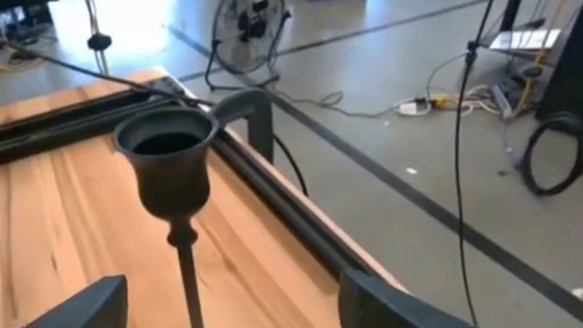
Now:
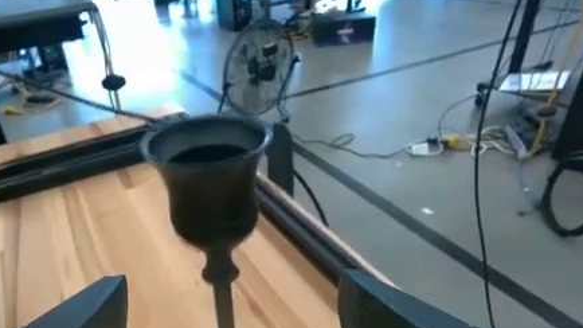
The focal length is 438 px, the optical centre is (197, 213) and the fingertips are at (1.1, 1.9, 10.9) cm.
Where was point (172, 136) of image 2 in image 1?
[137, 127]
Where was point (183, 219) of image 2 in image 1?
[148, 199]
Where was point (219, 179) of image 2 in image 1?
[176, 166]
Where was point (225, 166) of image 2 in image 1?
[179, 156]
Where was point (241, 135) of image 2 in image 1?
[193, 126]
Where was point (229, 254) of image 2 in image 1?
[188, 224]
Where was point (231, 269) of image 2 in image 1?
[191, 235]
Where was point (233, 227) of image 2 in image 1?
[189, 204]
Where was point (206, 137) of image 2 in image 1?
[165, 127]
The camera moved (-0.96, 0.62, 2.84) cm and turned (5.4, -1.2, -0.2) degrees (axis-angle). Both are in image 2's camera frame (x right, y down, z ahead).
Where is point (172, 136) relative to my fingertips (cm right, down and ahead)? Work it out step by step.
Same point in image 1: (137, 127)
Lens distortion: small
Without the rotation = (137, 127) rotated by (-5.4, 1.2, 0.2) degrees = (147, 169)
Parallax in y = 169 − 136 = 33 px
Pixels from centre = 169 − 213 = -44 px
Depth = (focal length × move down − pixels from centre × move ahead) / parallax = (438 × 0.62 − (-44) × 2.84) / 33 = (271.56 − (-124.96)) / 33 = 396.52 / 33 = 12.0 cm
Right of the camera = (x − centre x) × depth / focal length = (172 − 197) × 12.0 / 438 = -0.7 cm
Down from the camera = (y − centre y) × depth / focal length = (136 − 213) × 12.0 / 438 = -2.1 cm
From the fingertips = (right, down, depth) − fingertips = (-0.7, -2.1, 12.0) − (1.1, 1.9, 10.9) = (-1.8, -4.0, 1.1) cm
Would the fingertips close on that exact spot? no
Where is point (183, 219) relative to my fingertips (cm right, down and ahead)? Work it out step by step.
Same point in image 1: (148, 199)
Lens distortion: small
Without the rotation = (148, 199) rotated by (-5.4, 1.2, 0.2) degrees = (157, 240)
Parallax in x = 157 − 183 = -26 px
Pixels from centre = 157 − 197 = -40 px
Depth = (focal length × move right − pixels from centre × move ahead) / parallax = (438 × (-0.96) − (-40) × 2.84) / (-26) = (-420.48 − (-113.6)) / (-26) = -306.88 / (-26) = 11.8 cm
Right of the camera = (x − centre x) × depth / focal length = (183 − 197) × 11.8 / 438 = -0.4 cm
Down from the camera = (y − centre y) × depth / focal length = (219 − 213) × 11.8 / 438 = 0.2 cm
From the fingertips = (right, down, depth) − fingertips = (-0.4, 0.2, 11.8) − (1.1, 1.9, 10.9) = (-1.5, -1.7, 0.9) cm
Would the fingertips close on that exact spot? maybe
